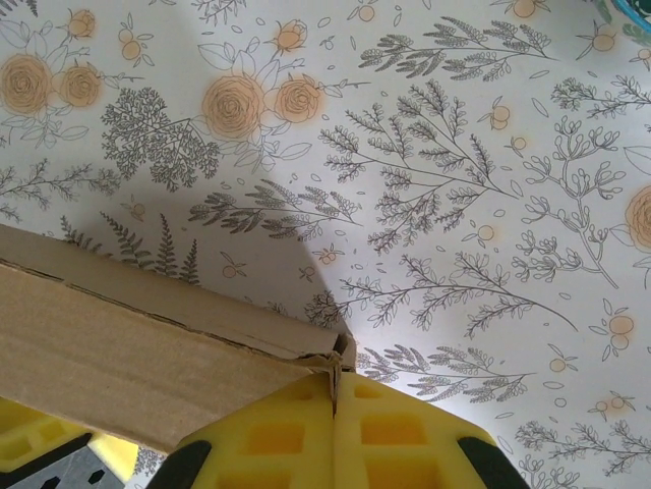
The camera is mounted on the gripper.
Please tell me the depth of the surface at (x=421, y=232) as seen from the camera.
I'd estimate 23.9 centimeters.

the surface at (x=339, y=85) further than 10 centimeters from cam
yes

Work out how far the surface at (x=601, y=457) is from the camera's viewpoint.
Somewhere near 23.5 centimeters.

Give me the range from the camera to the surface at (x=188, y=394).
That's 10.6 centimeters.

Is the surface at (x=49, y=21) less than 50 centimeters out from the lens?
yes

